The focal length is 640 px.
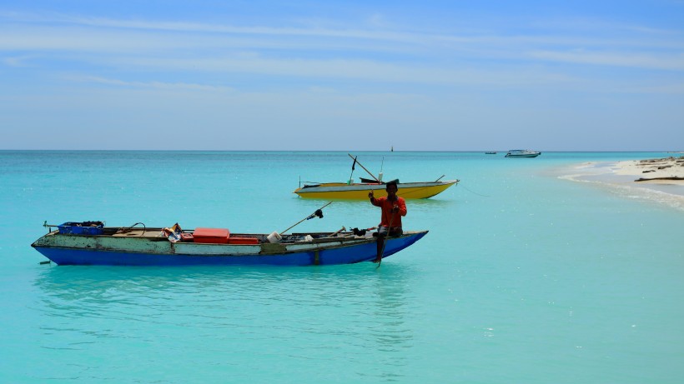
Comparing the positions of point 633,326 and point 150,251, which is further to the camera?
point 150,251

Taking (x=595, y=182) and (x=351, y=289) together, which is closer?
(x=351, y=289)

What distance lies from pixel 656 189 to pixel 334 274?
3375 cm

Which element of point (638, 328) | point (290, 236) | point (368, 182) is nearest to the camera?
point (638, 328)

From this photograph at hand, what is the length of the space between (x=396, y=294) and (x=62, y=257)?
27.7 ft

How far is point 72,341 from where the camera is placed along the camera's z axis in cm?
1071

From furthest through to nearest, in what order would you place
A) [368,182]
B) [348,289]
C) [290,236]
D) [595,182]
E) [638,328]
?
[595,182] → [368,182] → [290,236] → [348,289] → [638,328]

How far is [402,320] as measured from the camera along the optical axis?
11914 mm

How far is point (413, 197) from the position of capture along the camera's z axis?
36906 mm

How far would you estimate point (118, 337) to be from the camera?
10859 millimetres

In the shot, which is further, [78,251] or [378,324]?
[78,251]

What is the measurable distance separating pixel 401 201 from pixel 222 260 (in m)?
4.61

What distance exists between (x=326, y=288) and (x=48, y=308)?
576 centimetres

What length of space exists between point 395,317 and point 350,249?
3.91 meters

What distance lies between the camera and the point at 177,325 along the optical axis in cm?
1159

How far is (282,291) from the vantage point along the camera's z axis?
14.0m

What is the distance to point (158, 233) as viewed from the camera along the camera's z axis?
16.7m

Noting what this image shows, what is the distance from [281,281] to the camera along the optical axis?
14875mm

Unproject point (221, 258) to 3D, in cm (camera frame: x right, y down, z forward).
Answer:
(-294, 163, 1555)

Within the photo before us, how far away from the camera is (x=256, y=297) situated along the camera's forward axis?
1348cm

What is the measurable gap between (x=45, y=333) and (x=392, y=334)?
6135 mm

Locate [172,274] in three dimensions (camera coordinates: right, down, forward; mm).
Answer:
(-4165, 2026, 15648)

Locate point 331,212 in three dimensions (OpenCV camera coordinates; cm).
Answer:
(-52, 104, 3173)
